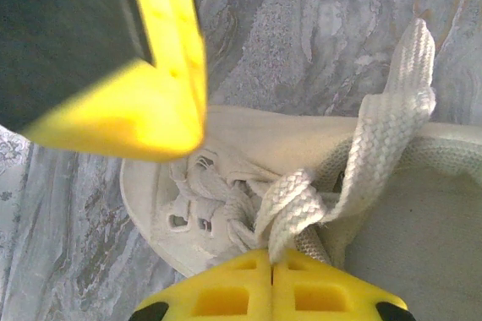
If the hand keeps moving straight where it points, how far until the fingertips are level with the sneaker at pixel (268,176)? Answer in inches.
0.9
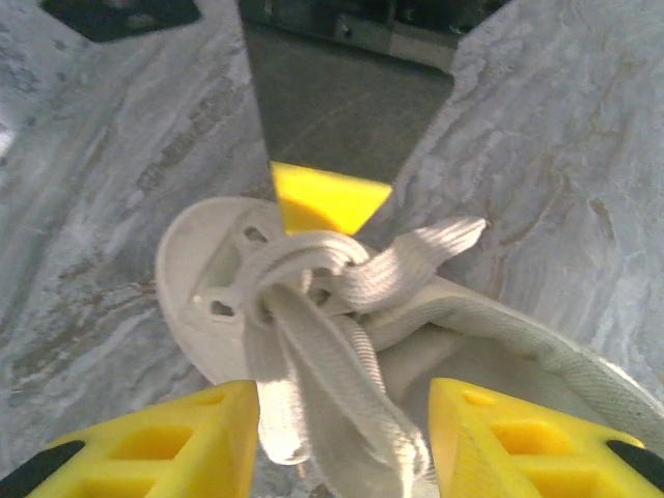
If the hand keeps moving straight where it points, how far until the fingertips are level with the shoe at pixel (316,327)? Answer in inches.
0.7
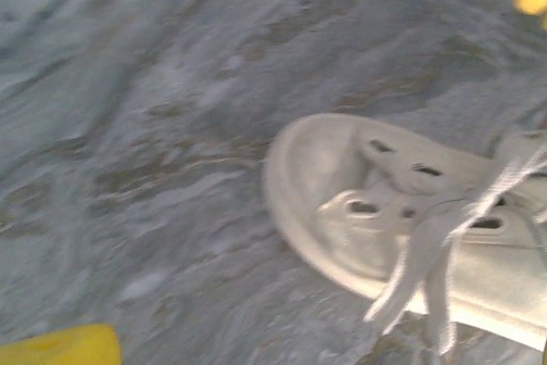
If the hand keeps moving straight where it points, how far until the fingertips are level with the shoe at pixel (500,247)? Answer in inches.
3.7
